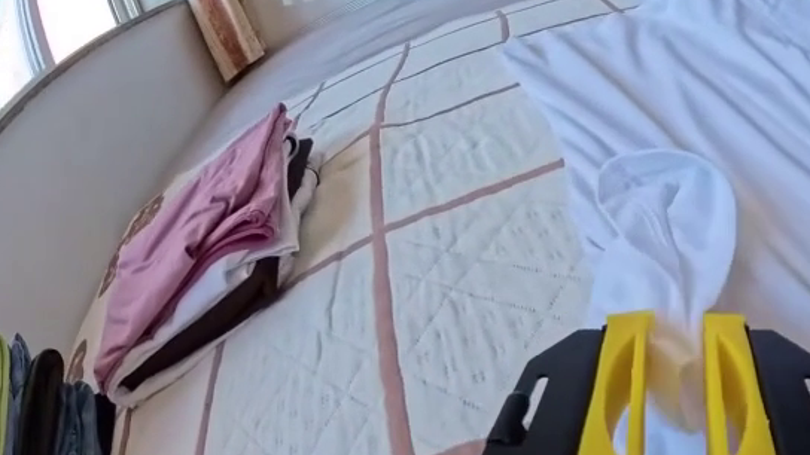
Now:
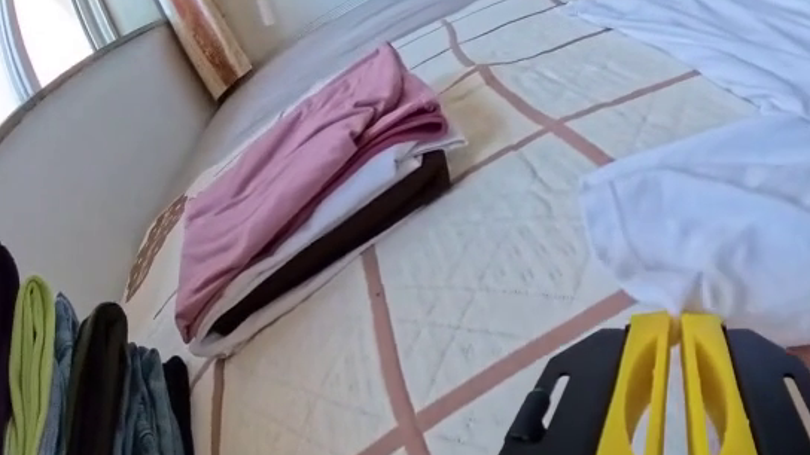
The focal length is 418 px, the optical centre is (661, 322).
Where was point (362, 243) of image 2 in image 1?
[216, 338]
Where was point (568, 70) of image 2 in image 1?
[439, 146]
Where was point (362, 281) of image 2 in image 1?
[206, 382]
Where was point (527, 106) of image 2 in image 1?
[377, 196]
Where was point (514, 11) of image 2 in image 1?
[462, 44]
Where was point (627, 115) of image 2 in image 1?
[441, 231]
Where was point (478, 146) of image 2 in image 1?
[320, 244]
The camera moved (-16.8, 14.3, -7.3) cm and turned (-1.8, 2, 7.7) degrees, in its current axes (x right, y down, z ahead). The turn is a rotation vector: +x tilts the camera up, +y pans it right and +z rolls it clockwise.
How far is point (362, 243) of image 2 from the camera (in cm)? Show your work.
In image 1: (216, 338)
Lens distortion: too large to triangulate
Depth ≈ 33.3 cm
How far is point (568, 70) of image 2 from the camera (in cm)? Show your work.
In image 1: (439, 146)
Lens distortion: too large to triangulate
Depth ≈ 46.2 cm
